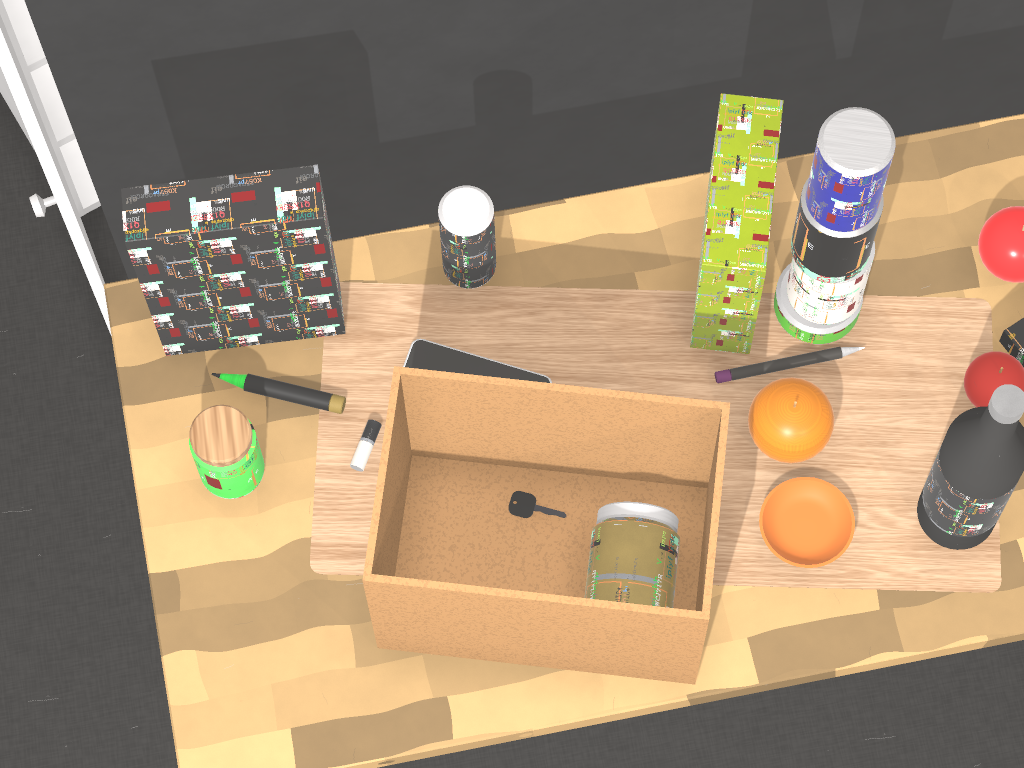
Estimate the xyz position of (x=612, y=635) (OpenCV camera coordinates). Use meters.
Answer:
(0.089, 0.223, 2.313)

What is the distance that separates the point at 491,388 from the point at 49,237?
139.6 centimetres

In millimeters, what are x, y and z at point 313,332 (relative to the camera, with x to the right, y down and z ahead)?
(-194, -50, 2552)

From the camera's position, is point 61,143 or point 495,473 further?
point 61,143

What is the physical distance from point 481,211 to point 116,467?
1123 mm

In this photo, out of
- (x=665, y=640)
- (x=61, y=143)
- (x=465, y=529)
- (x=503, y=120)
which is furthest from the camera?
(x=61, y=143)

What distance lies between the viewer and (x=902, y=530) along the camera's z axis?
248.7cm

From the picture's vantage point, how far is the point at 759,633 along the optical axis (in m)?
2.453

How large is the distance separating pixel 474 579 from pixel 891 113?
898 mm

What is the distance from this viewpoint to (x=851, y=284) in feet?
7.997

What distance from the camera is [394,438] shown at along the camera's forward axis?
2324 millimetres

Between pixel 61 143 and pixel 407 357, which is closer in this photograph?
pixel 407 357

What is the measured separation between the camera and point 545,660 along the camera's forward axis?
242.0 cm

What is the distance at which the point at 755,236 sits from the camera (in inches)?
93.58

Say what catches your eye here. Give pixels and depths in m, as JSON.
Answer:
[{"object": "can", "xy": [467, 236], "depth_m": 2.461}]

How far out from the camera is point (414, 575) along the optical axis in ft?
8.116

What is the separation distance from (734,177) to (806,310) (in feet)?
0.585

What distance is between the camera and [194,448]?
2.415 meters
